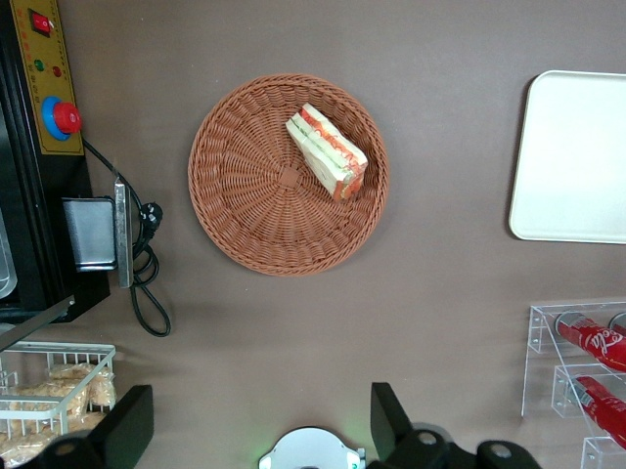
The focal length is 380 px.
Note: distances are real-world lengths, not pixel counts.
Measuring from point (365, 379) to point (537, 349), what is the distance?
0.311 meters

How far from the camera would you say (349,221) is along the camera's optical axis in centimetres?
59.2

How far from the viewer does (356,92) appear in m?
0.579

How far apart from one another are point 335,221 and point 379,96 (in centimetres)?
20.4

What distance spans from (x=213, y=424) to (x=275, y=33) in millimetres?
666

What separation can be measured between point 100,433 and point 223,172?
0.507m

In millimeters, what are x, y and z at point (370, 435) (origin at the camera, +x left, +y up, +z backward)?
(-101, -362, -698)

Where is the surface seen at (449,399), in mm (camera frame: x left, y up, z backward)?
(-243, -291, -686)

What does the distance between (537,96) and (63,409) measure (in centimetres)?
82.4

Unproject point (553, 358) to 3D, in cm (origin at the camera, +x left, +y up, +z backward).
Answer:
(-42.6, -21.3, -67.6)

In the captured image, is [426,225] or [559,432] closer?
[426,225]

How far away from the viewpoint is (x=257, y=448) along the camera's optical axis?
0.697 meters

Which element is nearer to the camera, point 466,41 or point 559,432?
point 466,41

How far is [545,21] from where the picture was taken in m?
0.565

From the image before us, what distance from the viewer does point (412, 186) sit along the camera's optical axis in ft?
2.001

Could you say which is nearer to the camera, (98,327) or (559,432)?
(98,327)

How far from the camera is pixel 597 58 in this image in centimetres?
57.7

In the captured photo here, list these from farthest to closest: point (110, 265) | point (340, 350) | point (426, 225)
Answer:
point (340, 350)
point (426, 225)
point (110, 265)

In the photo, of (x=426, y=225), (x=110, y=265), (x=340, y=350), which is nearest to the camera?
(x=110, y=265)

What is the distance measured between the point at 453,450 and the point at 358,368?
0.596 metres

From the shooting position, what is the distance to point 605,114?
0.592 meters

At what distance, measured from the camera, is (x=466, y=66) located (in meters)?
0.575

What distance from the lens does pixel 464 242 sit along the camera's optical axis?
63.0 cm
